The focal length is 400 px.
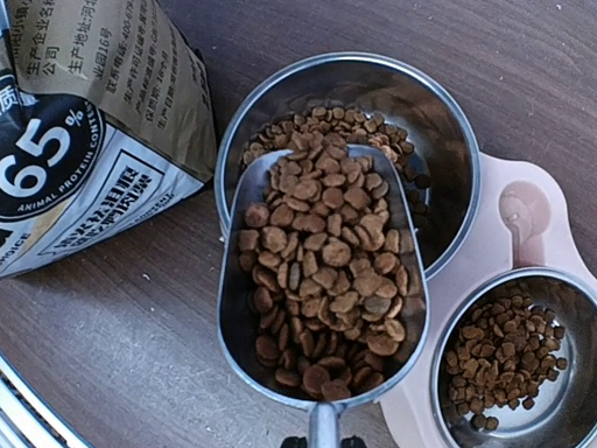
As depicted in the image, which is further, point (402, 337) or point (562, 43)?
point (562, 43)

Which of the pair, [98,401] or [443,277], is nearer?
[443,277]

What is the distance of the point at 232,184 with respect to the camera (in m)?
0.216

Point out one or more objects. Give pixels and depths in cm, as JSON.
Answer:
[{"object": "scoop", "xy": [321, 436], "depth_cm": 7.7}]

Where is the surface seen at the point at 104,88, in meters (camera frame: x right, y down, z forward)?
(-0.085, -0.059, 0.152)

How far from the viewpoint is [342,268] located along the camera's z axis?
4.75 inches

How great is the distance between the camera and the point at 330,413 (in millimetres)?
81

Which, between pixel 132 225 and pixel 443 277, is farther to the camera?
pixel 132 225

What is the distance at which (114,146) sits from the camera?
0.172 metres

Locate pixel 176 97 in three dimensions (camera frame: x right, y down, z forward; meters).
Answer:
(-0.070, -0.072, 0.212)

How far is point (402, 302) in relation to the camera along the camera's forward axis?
0.111 metres

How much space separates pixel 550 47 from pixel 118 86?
1.120ft

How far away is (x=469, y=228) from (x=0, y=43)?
0.710 feet

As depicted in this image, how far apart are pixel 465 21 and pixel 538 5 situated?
92 millimetres

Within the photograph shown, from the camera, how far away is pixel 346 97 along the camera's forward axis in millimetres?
231

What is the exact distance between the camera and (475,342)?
0.198 metres

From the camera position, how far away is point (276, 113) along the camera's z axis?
0.753ft

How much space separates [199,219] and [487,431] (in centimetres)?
23.4
